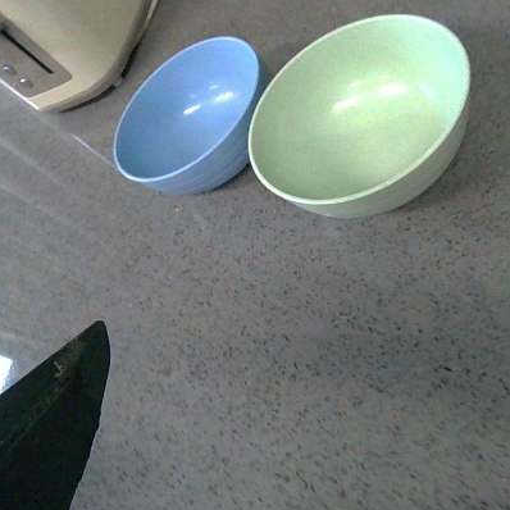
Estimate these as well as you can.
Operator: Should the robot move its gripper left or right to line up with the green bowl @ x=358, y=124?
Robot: right
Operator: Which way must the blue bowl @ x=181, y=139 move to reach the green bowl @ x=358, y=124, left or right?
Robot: right
